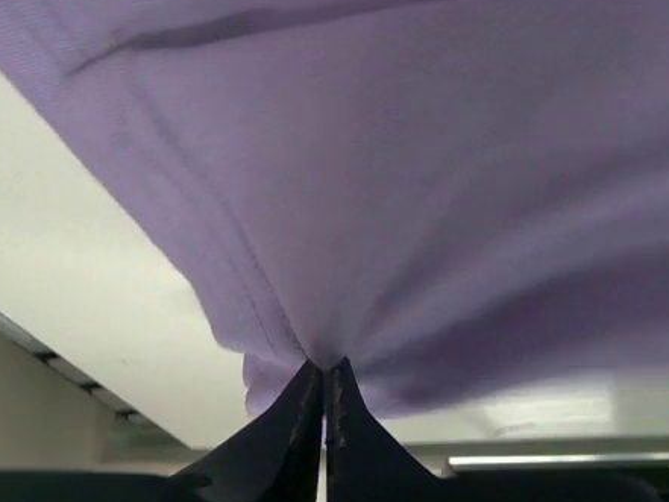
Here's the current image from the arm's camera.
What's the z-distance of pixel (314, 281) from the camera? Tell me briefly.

158 mm, roughly.

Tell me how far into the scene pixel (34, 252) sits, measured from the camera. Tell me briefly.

The depth is 174 mm.

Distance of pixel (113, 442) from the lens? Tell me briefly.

About 316 mm from the camera.

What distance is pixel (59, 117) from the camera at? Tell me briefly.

Around 133 mm.

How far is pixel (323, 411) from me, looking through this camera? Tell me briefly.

Estimated at 105 mm.

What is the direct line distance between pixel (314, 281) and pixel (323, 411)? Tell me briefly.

57 mm or so.

